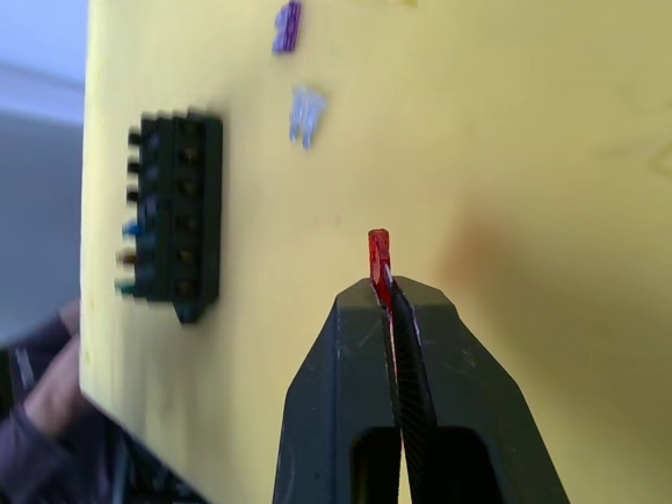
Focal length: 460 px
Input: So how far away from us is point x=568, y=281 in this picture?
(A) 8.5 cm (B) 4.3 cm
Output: A
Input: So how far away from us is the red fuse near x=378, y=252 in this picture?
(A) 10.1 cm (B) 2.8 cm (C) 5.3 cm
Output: A
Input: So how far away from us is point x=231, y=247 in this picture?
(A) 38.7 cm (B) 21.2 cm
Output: B
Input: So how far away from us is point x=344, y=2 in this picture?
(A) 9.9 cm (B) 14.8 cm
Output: B
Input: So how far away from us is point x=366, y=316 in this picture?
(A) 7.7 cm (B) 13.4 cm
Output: A
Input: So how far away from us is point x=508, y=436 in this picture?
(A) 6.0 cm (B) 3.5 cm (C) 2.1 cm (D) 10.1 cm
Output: A
